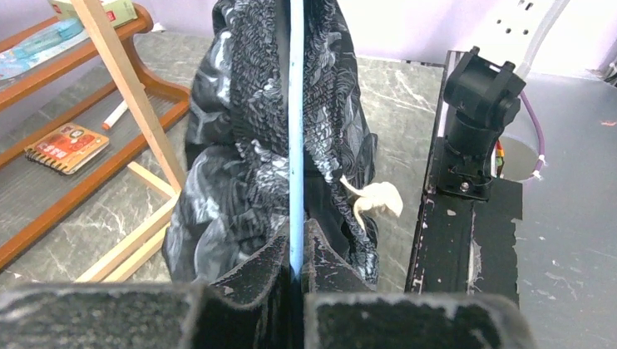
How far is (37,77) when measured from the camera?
45.2 cm

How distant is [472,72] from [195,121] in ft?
1.14

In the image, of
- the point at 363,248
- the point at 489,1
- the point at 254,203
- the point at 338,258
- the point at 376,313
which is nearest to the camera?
the point at 376,313

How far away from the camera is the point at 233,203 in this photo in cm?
20.1

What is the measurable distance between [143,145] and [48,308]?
0.59m

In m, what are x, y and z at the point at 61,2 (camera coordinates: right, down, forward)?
(-0.354, -0.248, 0.526)

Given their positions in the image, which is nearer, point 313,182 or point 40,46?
point 313,182

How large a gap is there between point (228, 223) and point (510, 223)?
15.36 inches

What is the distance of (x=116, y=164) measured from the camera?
0.54 m

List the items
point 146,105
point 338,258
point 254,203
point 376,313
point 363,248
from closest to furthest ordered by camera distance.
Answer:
point 376,313 < point 338,258 < point 254,203 < point 363,248 < point 146,105

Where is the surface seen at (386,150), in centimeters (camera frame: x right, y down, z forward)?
(12.0, -3.6, 55.3)

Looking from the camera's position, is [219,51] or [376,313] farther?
[219,51]

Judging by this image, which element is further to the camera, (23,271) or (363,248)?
(23,271)

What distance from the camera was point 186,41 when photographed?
83.0 cm

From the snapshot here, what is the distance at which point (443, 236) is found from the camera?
0.44 meters

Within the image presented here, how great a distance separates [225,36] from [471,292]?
14.18 inches

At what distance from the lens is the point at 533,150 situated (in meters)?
0.53

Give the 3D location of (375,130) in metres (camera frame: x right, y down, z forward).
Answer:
(0.109, -0.071, 0.584)

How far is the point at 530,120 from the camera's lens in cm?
57.6

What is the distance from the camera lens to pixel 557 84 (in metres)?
0.64

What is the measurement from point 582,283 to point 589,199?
137 millimetres

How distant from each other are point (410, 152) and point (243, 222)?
40.3cm

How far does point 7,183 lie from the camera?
54.4cm
